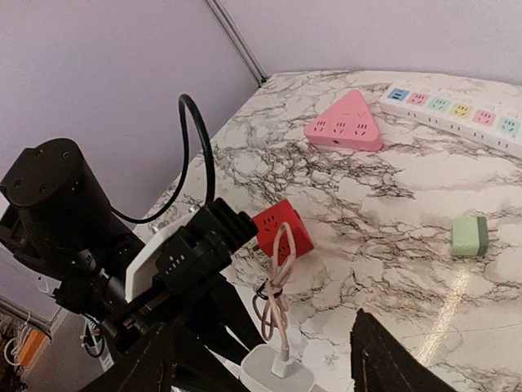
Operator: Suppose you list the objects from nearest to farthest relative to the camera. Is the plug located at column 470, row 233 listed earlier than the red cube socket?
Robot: yes
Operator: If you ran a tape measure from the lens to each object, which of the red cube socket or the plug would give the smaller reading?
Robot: the plug
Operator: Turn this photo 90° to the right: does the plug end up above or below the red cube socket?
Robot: below
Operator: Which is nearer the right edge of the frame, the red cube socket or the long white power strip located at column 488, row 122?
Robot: the long white power strip
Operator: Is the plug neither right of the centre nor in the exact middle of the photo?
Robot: no
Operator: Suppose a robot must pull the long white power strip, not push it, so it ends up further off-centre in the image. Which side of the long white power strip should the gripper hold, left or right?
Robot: right
